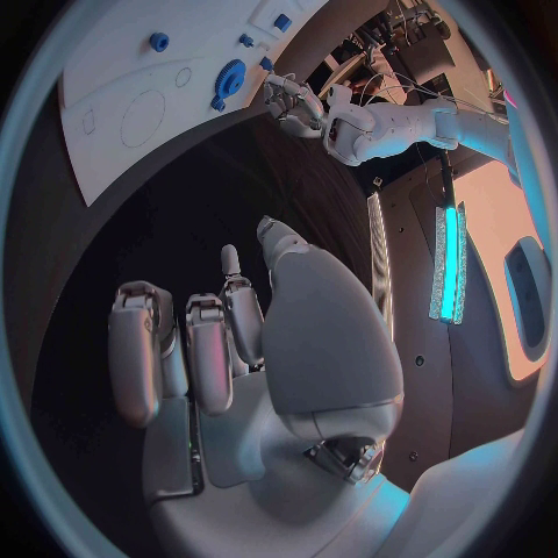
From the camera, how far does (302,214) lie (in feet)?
3.426

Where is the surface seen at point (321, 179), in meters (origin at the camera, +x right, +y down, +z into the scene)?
(0.477, -0.801, 1.429)

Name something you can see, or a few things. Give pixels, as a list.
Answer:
- gear [229,79]

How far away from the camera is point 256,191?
0.785m

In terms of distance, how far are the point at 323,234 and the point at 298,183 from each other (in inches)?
14.76

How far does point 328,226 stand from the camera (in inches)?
50.37

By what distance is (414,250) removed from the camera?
1.617m

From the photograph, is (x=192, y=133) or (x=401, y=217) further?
(x=401, y=217)

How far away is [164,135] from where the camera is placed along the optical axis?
167mm

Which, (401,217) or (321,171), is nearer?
(321,171)

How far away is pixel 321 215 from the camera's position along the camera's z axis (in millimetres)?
1231

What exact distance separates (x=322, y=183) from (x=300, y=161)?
0.330 meters

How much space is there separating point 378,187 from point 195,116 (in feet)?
12.841

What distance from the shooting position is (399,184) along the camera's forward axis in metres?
2.456

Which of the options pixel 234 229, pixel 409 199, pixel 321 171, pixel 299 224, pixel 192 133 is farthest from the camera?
pixel 409 199

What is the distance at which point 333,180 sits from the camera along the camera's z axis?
1.680 meters

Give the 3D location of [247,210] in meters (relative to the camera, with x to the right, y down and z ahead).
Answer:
(-0.129, -0.260, 0.720)

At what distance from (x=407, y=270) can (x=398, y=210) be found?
1.181m
